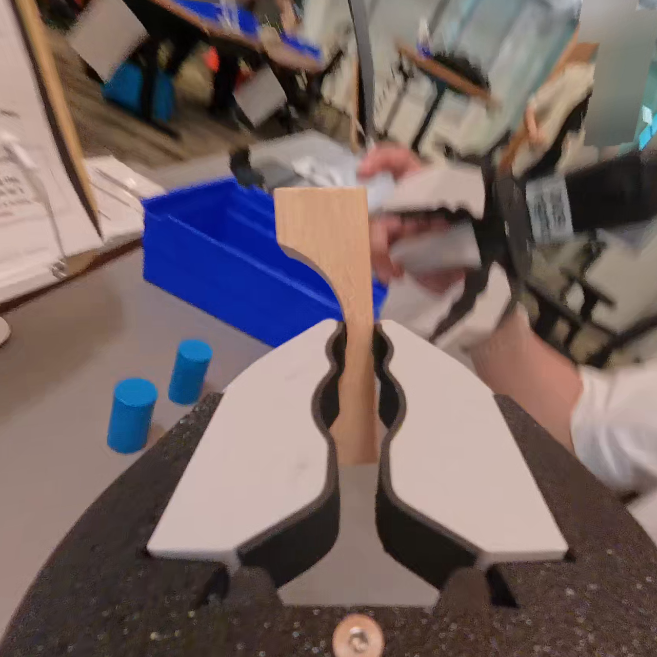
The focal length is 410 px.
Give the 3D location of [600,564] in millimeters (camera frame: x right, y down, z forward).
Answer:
(40, 35, 55)

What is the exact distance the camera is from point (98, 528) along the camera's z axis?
66 millimetres

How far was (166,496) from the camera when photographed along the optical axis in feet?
0.23

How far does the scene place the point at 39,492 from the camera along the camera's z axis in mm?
301

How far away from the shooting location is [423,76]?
3.00 m

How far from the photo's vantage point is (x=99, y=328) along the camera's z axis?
17.69 inches

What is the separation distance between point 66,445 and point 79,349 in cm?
11.3

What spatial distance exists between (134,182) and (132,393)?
1.748 feet

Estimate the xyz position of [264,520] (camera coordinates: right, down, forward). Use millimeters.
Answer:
(-10, 31, 66)

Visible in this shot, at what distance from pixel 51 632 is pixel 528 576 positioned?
6.5 centimetres

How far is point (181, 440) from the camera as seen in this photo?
8.3cm

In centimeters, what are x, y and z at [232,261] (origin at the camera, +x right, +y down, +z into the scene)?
(-10.4, -7.1, 47.9)

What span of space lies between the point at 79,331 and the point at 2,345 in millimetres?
61

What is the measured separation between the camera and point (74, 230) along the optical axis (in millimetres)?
360

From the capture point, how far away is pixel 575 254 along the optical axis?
2.88 meters

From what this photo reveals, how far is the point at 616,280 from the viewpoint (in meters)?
3.62
